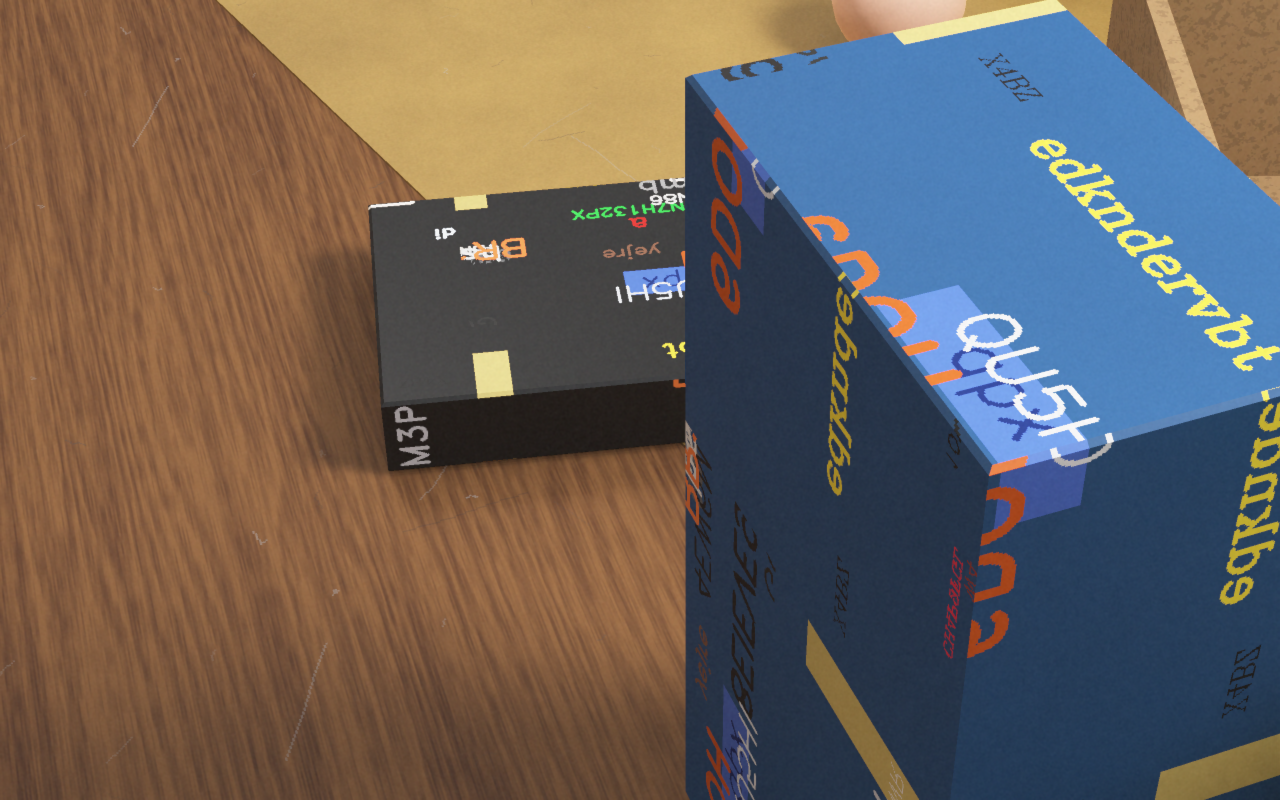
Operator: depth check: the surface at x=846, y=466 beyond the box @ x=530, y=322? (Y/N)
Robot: N.
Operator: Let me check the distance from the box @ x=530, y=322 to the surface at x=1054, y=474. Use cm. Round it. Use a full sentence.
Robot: The actual distance between the box @ x=530, y=322 and the surface at x=1054, y=474 is close to 27cm.
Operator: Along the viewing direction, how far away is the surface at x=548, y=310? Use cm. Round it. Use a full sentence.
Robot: The distance from the camera to the surface at x=548, y=310 is 52cm.
